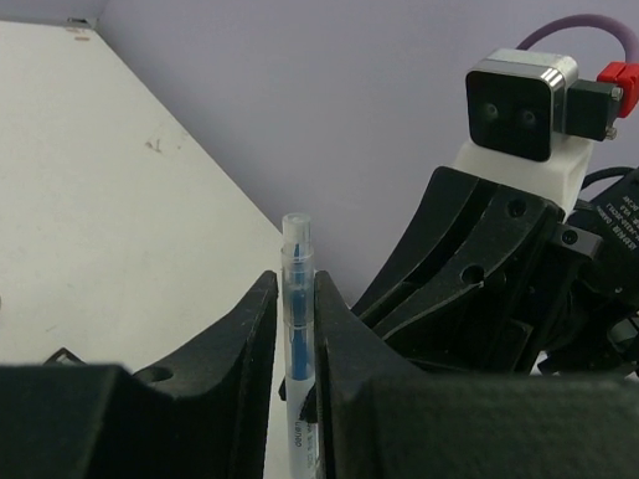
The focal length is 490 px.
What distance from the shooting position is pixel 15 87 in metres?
0.589

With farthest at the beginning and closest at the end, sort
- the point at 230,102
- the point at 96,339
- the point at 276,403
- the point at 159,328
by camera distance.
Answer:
the point at 230,102, the point at 276,403, the point at 159,328, the point at 96,339

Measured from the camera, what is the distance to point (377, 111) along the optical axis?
71.0cm

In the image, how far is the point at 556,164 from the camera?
0.212m

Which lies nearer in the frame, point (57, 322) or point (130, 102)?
point (57, 322)

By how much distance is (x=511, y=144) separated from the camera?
0.219 m

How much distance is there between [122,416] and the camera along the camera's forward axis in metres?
0.038

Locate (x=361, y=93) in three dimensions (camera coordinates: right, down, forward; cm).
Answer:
(6.2, -21.6, 71.1)

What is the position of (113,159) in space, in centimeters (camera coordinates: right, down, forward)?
(-26.9, -10.5, 62.5)

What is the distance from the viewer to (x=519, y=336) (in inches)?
7.76

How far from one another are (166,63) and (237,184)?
0.789 feet

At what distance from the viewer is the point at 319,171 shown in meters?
0.770

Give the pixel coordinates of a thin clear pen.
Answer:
(299, 335)

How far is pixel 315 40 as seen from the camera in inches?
28.04

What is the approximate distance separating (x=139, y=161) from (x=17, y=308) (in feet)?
0.949

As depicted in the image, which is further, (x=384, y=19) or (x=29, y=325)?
(x=384, y=19)

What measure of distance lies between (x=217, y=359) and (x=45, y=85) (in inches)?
26.94

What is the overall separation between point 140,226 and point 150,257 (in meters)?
0.046
